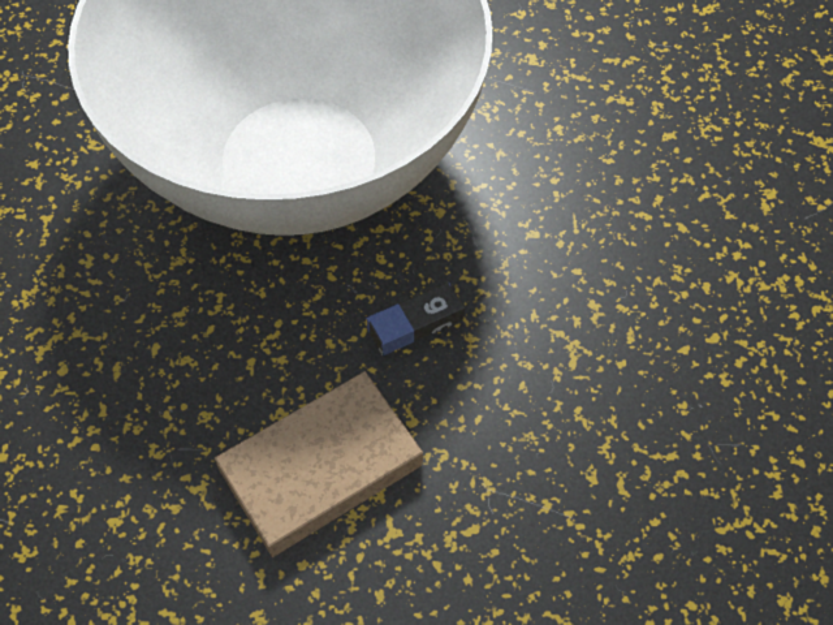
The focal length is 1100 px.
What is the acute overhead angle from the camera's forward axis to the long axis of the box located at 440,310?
approx. 62°

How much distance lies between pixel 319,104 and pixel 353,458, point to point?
approx. 24.5cm

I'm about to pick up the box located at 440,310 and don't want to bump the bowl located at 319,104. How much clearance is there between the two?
approx. 5.1cm

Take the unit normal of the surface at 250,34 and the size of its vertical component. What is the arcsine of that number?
approx. 37°

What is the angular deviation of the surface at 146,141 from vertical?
approx. 34°

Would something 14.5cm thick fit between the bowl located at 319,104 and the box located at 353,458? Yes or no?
no

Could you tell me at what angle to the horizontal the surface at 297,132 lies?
approx. 0°

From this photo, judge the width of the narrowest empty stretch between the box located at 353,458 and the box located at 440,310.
approx. 2.0cm

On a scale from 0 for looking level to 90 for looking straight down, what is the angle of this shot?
approx. 60°

